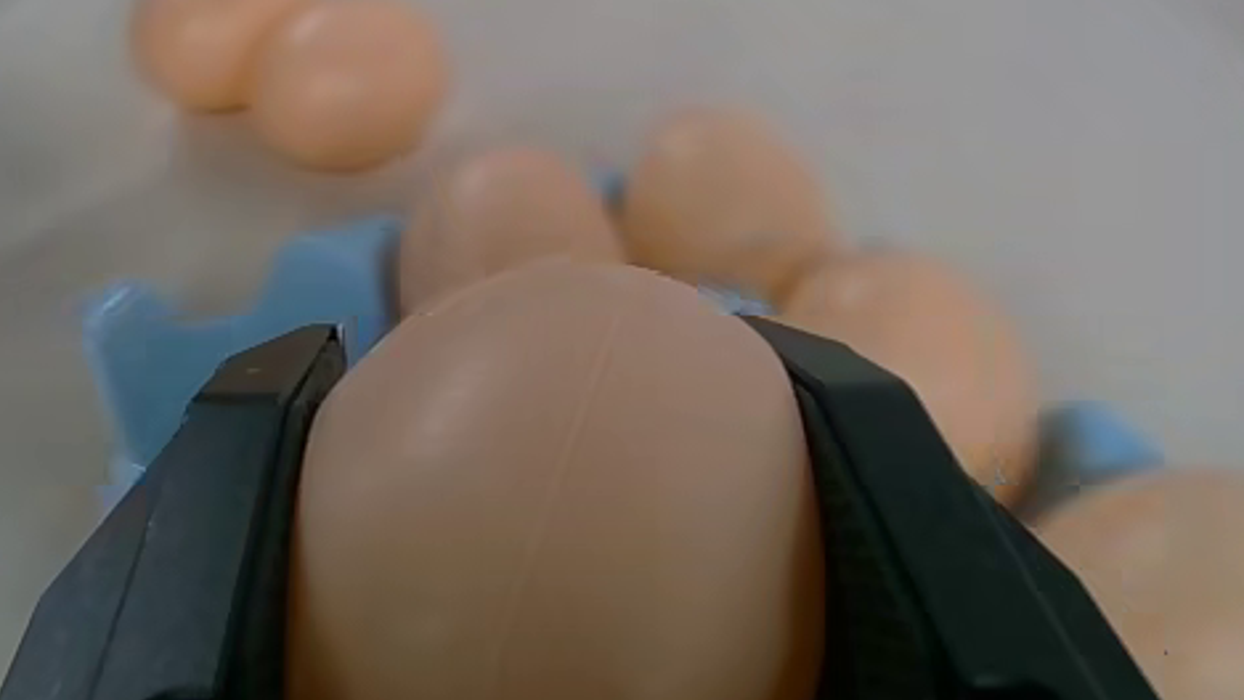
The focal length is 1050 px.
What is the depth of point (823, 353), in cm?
8.3
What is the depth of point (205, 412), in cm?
7.5
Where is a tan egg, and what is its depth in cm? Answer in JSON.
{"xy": [553, 650], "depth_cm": 6.1}
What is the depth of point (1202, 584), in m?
0.143
